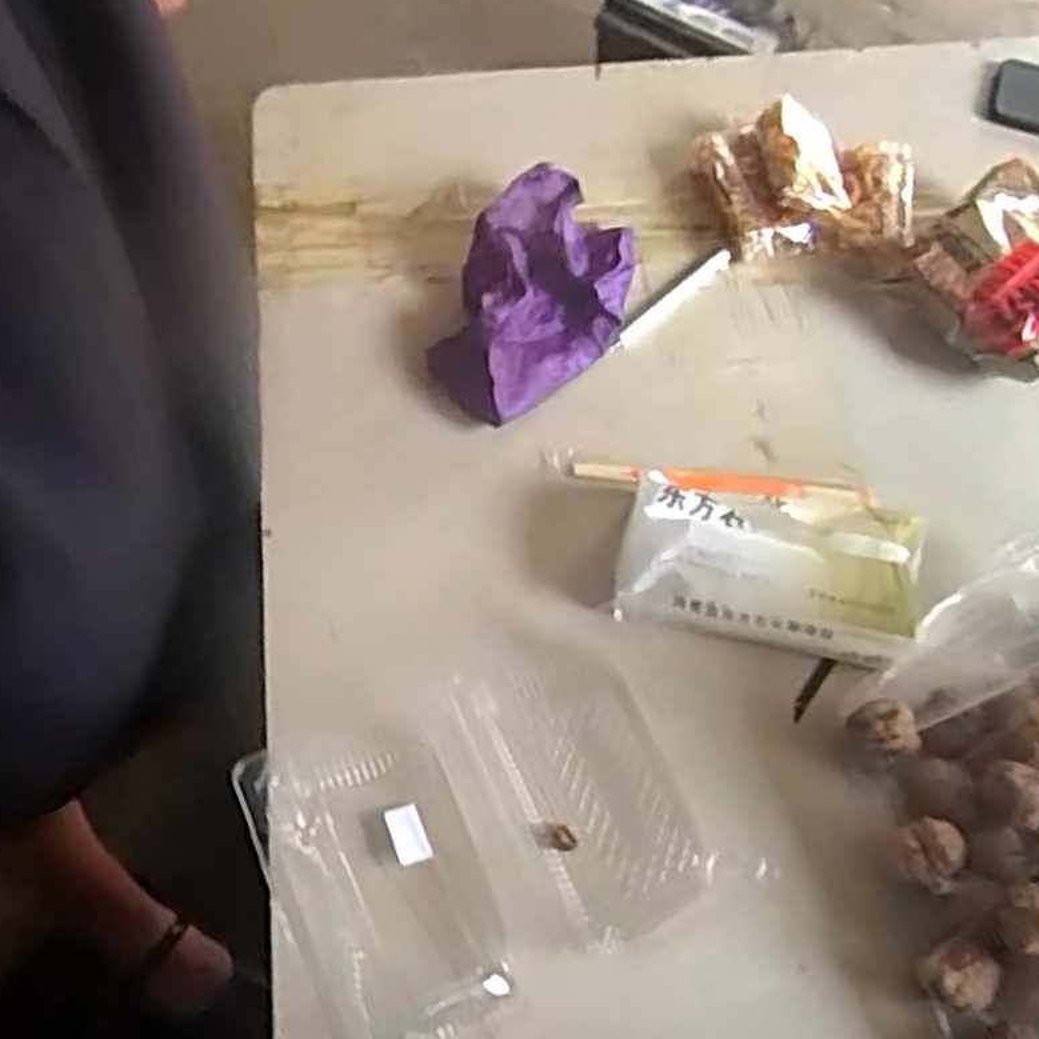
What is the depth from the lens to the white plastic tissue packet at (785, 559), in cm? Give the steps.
Opposite edges: (621, 541), (919, 605)
True size across the line of sight ≈ 18.9 cm
Size in the image = √((919 - 621)² + (605 - 541)²) = 305 px
Focal length ≈ 1050 px
Depth = focal length × true size / size in the image = 1050 × 18.9 / 305 = 65.1 cm
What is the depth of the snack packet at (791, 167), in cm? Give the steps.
Opposite edges: (695, 174), (915, 174)
True size across the line of sight ≈ 17.1 cm
Size in the image = 915 - 695 = 220 px
Depth = focal length × true size / size in the image = 1050 × 17.1 / 220 = 81.6 cm
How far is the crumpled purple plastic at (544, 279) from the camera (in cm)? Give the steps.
Opposite edges: (570, 173), (482, 422)
True size across the line of sight ≈ 19.0 cm
Size in the image = √((570 - 482)² + (422 - 173)²) = 264 px
Depth = focal length × true size / size in the image = 1050 × 19.0 / 264 = 75.6 cm
